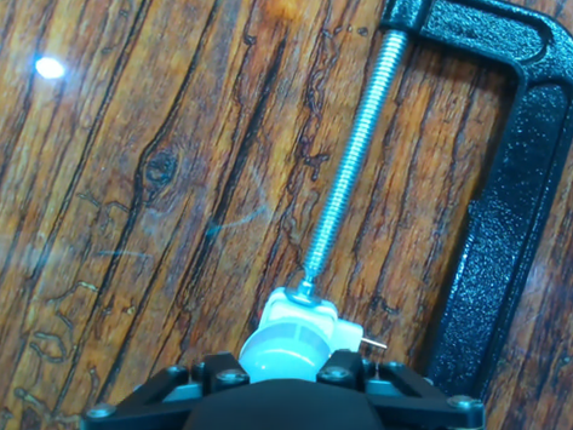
Input: quick q: the small white socket block near (298, 326) under 70 centimetres from the cam?
Output: yes
Input: How much distance separates the camera from the big black C-clamp near (504, 189)? Roughly is fine. Write numbers in words.
Output: thirty-four centimetres
Input: depth from camera for the spot at pixel (202, 64)
Roughly is fine. Write numbers in words.
Output: thirty-six centimetres
Input: the depth at the spot at pixel (162, 130)? Roughly is fine. Write numbers in words.
Output: thirty-six centimetres
Input: the depth at the spot at pixel (205, 101)? Roughly is fine. Write numbers in words.
Output: thirty-six centimetres
Input: What distance is the spot at pixel (96, 328) from the camera at? Roughly is fine. Write numbers in words.
Output: thirty-seven centimetres
